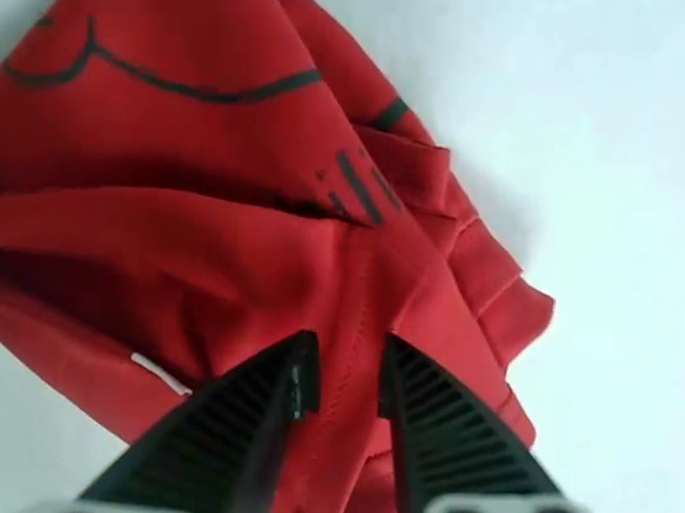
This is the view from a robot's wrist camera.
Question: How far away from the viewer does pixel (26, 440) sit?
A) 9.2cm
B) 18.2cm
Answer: B

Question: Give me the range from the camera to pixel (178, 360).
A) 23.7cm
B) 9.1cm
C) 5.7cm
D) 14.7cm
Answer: D

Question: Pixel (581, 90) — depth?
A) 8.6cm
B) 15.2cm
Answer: B

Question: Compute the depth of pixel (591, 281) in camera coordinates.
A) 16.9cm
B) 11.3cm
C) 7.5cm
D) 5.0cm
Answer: A

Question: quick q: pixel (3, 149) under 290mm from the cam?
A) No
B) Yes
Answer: B

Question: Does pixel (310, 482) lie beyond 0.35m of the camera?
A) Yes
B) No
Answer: B

